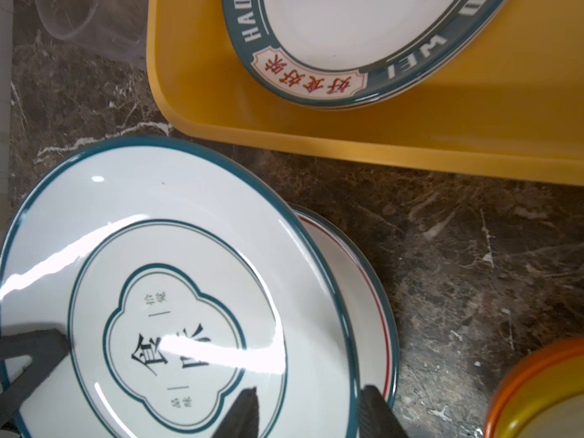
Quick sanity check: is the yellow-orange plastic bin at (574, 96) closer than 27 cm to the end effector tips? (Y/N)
Y
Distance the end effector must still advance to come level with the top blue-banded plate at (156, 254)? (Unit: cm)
about 6.7 cm
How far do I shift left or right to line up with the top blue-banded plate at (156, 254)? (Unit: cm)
7.8 cm to the left
